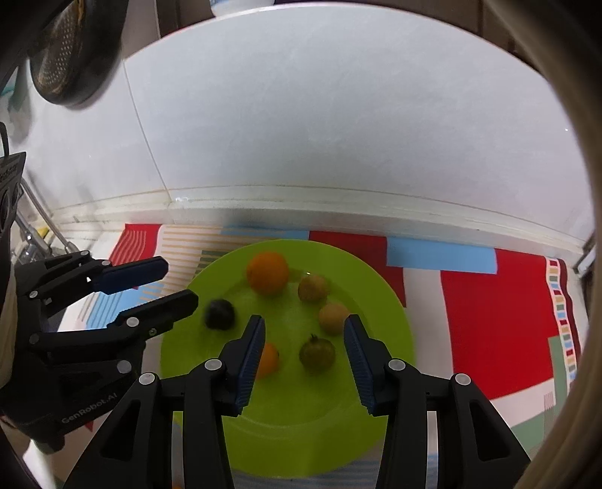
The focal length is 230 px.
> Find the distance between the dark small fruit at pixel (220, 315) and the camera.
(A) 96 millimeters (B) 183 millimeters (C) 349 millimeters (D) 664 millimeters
B
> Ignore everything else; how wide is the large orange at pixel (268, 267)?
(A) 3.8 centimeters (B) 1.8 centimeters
A
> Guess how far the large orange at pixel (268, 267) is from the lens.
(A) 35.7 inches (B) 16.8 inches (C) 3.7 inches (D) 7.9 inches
D
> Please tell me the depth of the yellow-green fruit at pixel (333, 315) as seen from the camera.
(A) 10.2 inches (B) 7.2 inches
B
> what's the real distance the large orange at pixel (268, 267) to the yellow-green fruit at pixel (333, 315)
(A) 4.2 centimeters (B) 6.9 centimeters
B
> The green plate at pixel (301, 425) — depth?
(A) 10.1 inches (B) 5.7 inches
B
